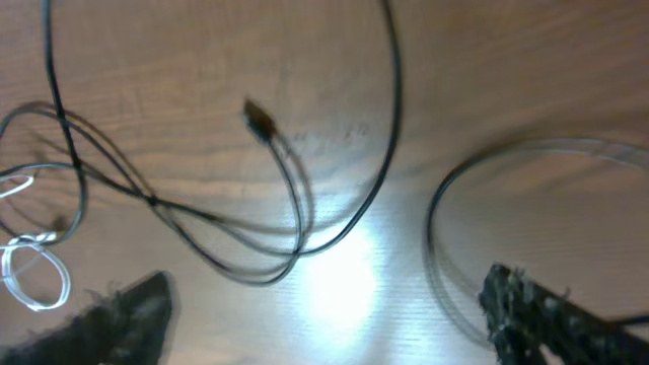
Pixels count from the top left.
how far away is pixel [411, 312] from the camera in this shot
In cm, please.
28.1 cm
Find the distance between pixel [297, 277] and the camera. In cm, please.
30.3 cm
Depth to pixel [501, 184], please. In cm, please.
22.9 cm
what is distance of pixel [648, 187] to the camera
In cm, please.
20.6 cm
